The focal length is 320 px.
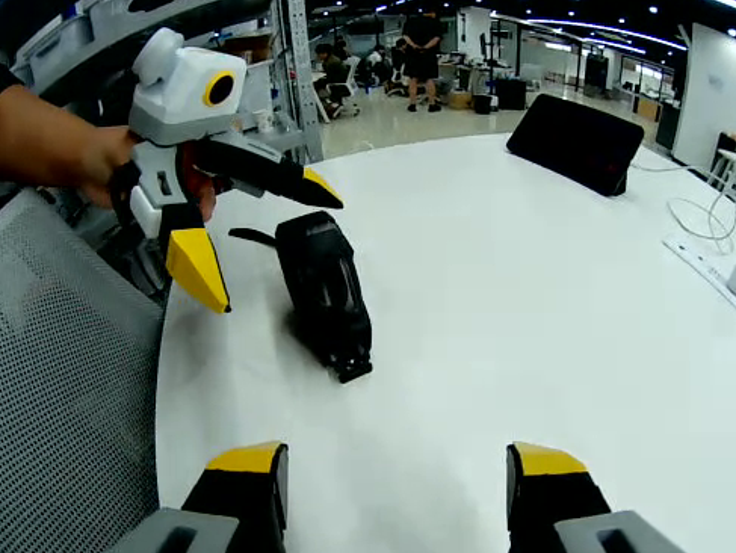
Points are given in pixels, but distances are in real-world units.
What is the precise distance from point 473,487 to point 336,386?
0.358 feet

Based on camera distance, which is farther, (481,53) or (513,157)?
(481,53)

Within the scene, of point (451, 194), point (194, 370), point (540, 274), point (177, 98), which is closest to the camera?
point (177, 98)

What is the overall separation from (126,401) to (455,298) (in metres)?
0.294

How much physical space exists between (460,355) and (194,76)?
25.7 centimetres

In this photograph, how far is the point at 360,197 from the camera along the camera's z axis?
416mm

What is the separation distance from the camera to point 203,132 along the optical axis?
200mm

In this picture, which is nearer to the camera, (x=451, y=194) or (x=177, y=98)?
(x=177, y=98)

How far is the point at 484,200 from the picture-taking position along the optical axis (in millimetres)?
383

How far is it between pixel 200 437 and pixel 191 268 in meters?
0.120

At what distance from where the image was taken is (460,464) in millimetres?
152

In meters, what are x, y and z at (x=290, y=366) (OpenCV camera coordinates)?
(-0.056, 0.064, 0.220)

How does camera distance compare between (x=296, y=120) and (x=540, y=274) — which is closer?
(x=540, y=274)

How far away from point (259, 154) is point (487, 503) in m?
0.291

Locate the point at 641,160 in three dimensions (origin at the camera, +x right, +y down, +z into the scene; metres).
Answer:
(0.677, -0.309, 0.549)

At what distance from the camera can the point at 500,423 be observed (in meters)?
0.168

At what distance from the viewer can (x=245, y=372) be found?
0.219 meters

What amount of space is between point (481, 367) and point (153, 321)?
308 mm

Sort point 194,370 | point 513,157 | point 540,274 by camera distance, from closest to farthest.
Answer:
point 194,370
point 540,274
point 513,157

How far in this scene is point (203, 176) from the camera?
0.231 meters

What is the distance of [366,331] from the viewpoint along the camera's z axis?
205 mm

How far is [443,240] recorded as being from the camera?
31.9 cm

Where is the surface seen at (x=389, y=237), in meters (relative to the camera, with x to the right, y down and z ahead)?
(0.022, -0.040, 0.332)
